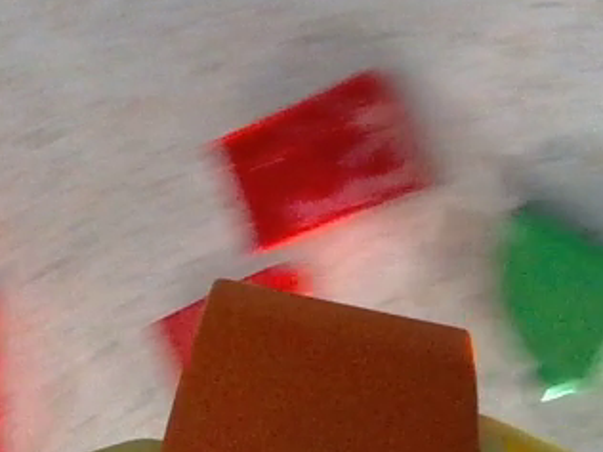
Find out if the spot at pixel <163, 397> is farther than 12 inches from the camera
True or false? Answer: False
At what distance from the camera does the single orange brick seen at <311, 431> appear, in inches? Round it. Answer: Roughly 3 inches.
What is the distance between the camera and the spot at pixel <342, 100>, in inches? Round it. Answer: Looks like 7 inches.
